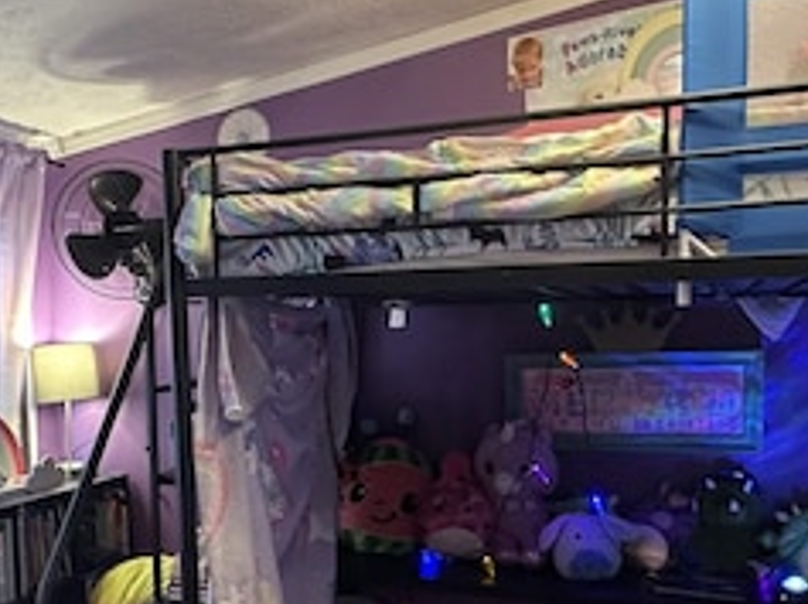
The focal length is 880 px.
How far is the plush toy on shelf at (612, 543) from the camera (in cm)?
254.7
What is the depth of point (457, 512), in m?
2.746
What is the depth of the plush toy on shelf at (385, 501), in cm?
282.8
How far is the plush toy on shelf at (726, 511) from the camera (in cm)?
247.1
